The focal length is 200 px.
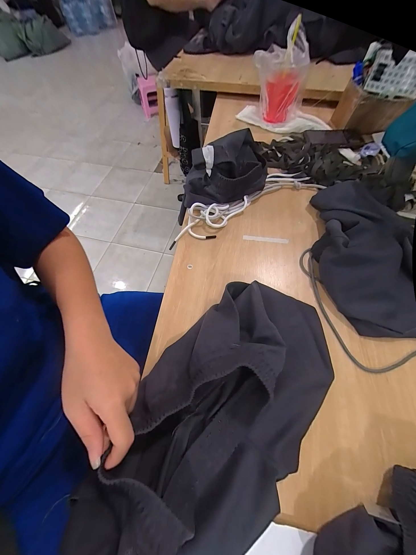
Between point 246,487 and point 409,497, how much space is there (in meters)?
0.188

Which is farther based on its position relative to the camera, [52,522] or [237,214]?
[237,214]

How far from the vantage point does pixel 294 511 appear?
238 mm

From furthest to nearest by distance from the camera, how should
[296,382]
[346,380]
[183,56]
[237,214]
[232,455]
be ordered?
[183,56] > [237,214] > [346,380] > [296,382] > [232,455]

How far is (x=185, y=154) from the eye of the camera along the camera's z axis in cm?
108.0

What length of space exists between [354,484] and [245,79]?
3.581 ft

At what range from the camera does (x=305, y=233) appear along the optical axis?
17.04 inches

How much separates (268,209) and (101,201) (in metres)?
1.615

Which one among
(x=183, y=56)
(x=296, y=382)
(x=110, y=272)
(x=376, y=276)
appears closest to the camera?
(x=296, y=382)

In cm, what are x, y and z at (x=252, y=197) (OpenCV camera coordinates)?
(11.0, -19.7, 48.0)

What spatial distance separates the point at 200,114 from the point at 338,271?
3.521ft

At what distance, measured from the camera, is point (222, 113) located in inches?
32.80

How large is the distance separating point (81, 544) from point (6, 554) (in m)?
0.135

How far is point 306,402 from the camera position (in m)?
0.272

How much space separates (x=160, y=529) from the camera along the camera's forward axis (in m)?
0.178

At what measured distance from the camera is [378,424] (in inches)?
10.77

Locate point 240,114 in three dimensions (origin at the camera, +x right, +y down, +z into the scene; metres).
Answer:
(0.112, -0.554, 0.662)

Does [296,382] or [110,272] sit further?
[110,272]

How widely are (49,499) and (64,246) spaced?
350 millimetres

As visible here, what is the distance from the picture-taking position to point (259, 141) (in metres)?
0.589

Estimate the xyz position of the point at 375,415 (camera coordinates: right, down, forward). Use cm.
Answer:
(23.9, 19.7, 27.9)

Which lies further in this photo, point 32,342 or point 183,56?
point 183,56

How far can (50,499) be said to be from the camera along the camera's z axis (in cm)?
26.8
